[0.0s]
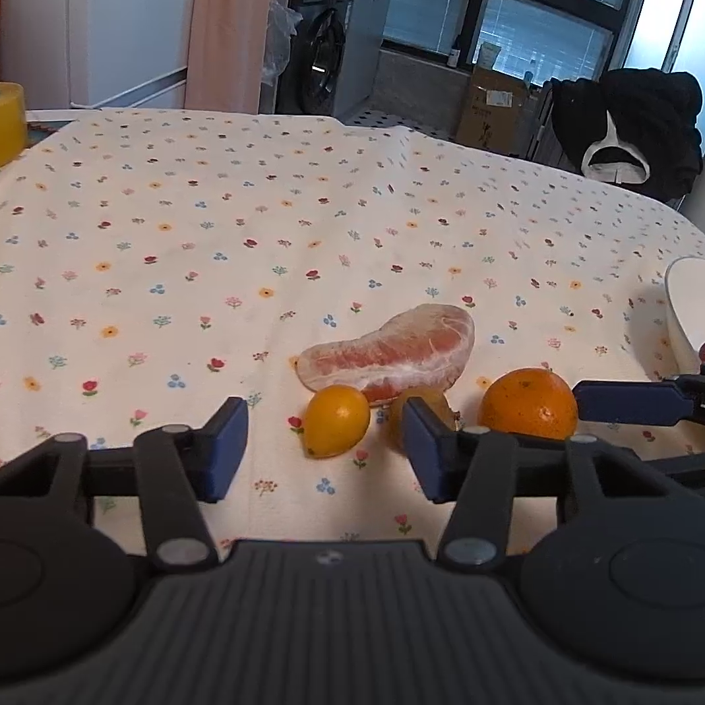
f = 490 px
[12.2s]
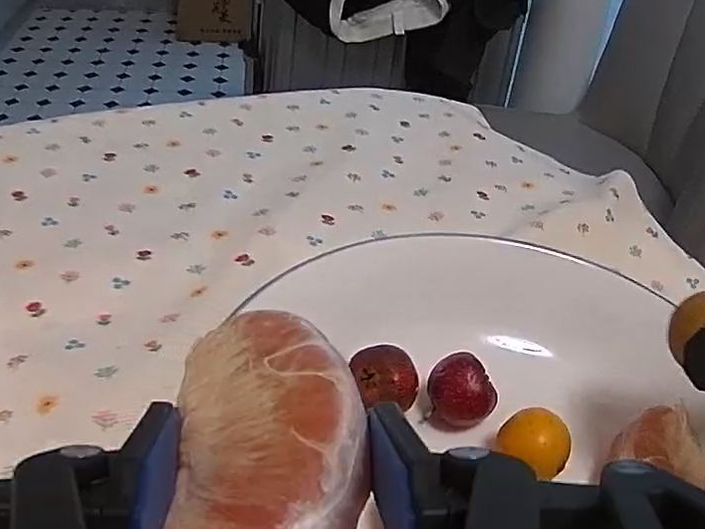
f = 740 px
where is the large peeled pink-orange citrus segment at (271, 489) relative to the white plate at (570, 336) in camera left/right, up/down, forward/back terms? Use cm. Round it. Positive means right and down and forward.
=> -11, +1, -15
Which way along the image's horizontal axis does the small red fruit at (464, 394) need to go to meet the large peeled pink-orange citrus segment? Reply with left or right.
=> left
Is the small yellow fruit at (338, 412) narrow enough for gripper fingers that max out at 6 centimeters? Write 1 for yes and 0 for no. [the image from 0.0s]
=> 1
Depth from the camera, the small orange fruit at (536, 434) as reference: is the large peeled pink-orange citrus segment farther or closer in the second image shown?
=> closer
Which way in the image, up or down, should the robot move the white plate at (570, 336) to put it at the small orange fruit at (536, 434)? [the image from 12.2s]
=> down
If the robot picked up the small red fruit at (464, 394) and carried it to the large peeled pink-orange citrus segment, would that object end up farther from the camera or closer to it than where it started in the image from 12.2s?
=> closer
